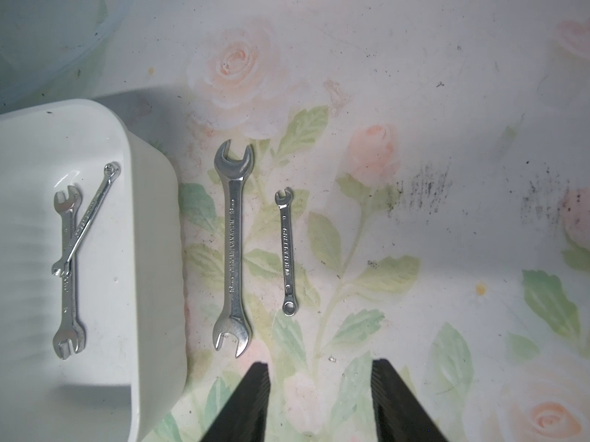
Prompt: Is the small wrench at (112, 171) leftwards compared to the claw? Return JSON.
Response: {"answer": true}

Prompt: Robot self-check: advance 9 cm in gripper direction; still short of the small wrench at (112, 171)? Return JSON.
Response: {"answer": true}

